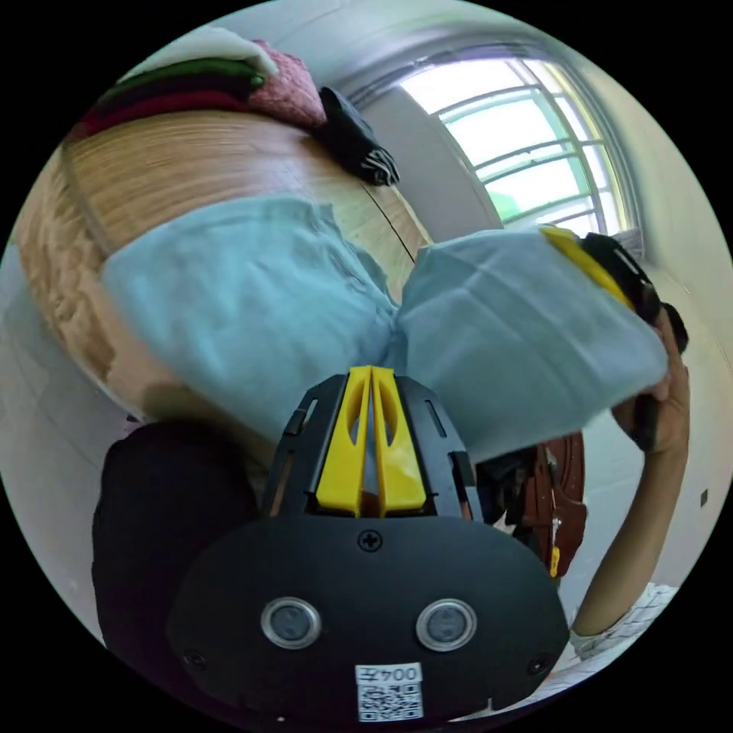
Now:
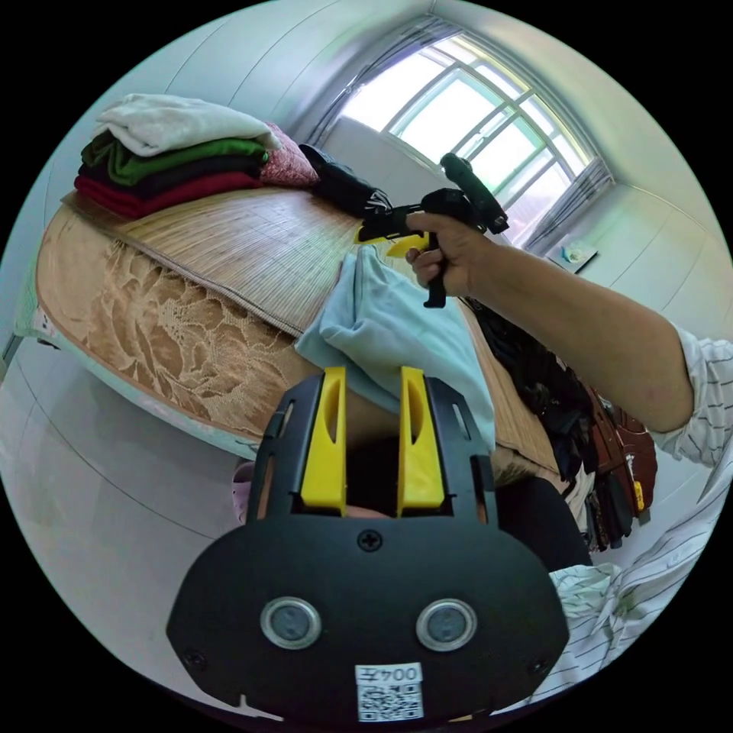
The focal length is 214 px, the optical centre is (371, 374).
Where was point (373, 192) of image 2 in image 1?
[376, 149]
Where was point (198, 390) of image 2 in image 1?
out of view
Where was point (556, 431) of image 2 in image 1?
[487, 472]
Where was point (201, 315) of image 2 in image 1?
out of view
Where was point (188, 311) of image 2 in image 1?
out of view
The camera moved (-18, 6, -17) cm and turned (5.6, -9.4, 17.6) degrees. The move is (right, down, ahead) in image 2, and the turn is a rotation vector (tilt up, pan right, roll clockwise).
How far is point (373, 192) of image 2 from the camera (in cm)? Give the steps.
Same point in image 1: (376, 149)
Lens distortion: too large to triangulate
Depth by eye ≈ 98.5 cm
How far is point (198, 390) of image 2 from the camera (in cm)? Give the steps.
Same point in image 1: out of view, so can't triangulate
Depth by eye ≈ 32.2 cm
